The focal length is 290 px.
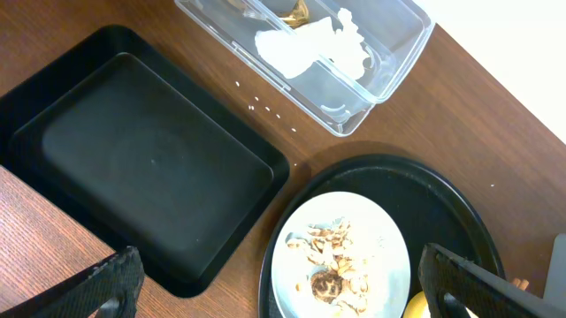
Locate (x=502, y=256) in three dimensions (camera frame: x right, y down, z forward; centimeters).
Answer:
(34.8, 15.4, 45.0)

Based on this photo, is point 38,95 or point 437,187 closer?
point 38,95

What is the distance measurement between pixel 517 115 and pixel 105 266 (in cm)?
69.0

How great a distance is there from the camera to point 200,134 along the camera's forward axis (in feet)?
1.171

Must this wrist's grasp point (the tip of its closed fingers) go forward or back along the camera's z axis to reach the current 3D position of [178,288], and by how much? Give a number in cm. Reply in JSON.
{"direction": "forward", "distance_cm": 20.4}

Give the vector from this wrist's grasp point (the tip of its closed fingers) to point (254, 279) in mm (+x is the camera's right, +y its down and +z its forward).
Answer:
(-33, 107, 240)

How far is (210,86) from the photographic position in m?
0.379

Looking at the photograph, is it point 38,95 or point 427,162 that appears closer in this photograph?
point 38,95

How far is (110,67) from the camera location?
347 mm

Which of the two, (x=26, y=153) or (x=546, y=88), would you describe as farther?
(x=546, y=88)

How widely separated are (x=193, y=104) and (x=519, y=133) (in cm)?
58.2

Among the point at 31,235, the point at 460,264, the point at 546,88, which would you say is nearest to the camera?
the point at 460,264

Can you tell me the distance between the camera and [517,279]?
0.447 metres

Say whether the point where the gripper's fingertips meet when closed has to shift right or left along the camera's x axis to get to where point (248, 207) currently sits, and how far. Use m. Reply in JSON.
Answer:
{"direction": "left", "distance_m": 0.042}

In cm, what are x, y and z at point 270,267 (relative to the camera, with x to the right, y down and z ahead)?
(-1.5, 12.3, 32.7)

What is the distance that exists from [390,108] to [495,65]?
0.259m

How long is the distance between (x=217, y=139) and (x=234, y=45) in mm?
140

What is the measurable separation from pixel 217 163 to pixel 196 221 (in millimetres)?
73

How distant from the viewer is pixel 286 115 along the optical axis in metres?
0.401

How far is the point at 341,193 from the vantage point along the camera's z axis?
372mm

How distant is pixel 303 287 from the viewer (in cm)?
33.8

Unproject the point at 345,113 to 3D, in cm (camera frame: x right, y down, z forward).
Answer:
(8.9, -6.6, 41.2)

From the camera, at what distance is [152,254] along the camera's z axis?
310 mm

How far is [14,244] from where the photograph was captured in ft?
0.916

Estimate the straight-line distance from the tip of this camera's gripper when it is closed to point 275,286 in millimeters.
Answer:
255

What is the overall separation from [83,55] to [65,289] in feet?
1.111

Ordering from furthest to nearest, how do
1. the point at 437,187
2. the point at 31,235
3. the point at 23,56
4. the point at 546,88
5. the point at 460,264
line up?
1. the point at 546,88
2. the point at 437,187
3. the point at 23,56
4. the point at 31,235
5. the point at 460,264
